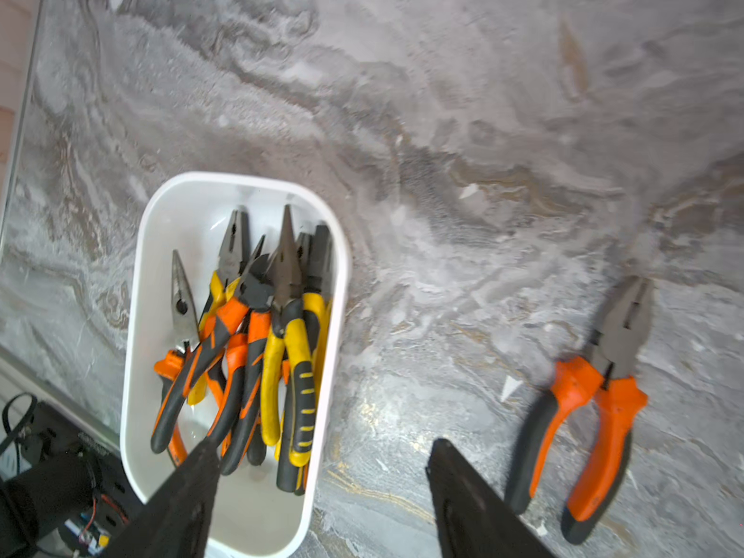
gap fingertips the pliers located at x=596, y=377 (mm) = 194
